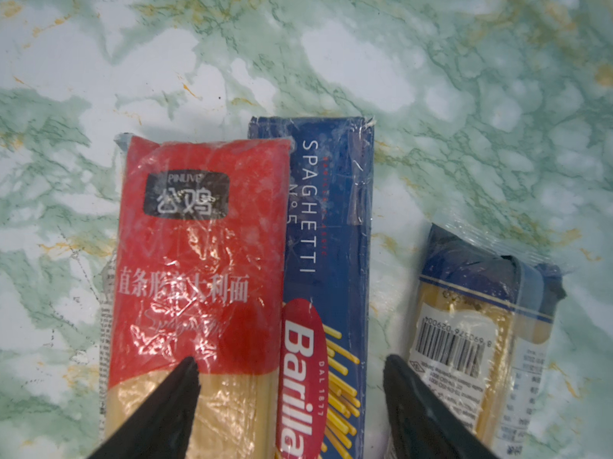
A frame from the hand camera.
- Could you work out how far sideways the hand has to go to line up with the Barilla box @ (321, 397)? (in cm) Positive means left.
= -1.8
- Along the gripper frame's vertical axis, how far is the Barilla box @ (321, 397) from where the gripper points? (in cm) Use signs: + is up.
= -4.8
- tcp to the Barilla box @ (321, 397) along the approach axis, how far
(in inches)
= 0.8
